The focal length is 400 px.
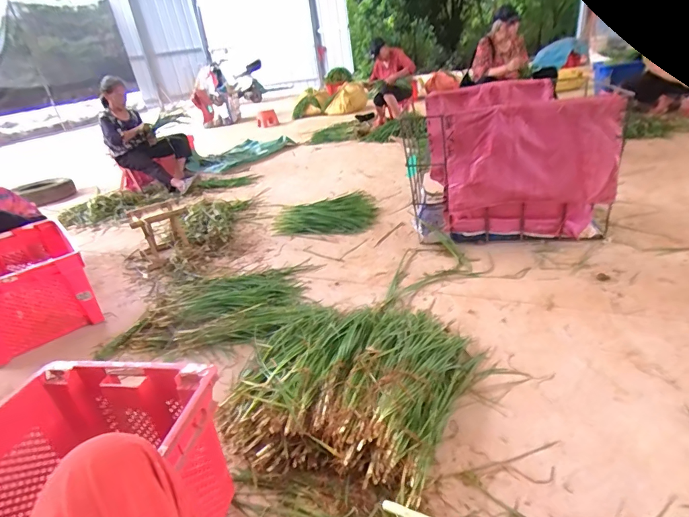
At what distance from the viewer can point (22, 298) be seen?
148.4cm

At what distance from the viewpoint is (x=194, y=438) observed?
73.1cm

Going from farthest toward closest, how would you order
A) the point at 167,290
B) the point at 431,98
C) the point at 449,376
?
the point at 431,98
the point at 167,290
the point at 449,376

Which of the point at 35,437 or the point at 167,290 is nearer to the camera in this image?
the point at 35,437

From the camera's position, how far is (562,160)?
1.460m

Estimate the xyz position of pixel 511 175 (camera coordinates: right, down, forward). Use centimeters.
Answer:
(64.1, -32.1, 152.9)

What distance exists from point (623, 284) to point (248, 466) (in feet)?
4.233

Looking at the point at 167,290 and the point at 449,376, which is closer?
the point at 449,376

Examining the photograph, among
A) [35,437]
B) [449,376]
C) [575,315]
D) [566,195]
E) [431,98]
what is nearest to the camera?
[35,437]

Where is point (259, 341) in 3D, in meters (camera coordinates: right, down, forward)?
(-0.279, 0.274, 1.304)

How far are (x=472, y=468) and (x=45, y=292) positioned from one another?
5.182ft

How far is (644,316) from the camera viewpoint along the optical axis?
1.179 metres

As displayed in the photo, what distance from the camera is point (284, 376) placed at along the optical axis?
1.042m

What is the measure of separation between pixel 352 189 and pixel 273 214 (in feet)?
2.358

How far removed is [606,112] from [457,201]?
0.575m

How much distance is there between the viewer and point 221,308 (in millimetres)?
1458

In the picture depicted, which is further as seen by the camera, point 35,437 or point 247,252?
point 247,252

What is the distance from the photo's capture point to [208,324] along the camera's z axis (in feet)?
4.558

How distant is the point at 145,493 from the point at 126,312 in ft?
4.758

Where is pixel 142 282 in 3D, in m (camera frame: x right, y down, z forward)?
(-0.972, 0.113, 1.905)

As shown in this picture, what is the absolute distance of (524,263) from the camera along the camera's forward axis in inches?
60.01

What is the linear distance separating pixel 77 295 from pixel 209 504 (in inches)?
45.71

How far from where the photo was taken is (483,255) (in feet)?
5.317
